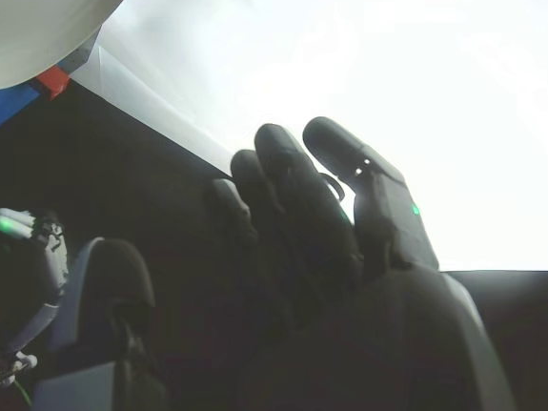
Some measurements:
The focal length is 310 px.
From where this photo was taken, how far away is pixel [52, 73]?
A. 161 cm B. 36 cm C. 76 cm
B
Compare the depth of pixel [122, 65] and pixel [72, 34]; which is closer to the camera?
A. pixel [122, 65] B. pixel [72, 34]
B
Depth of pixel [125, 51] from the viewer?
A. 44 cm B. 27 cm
A
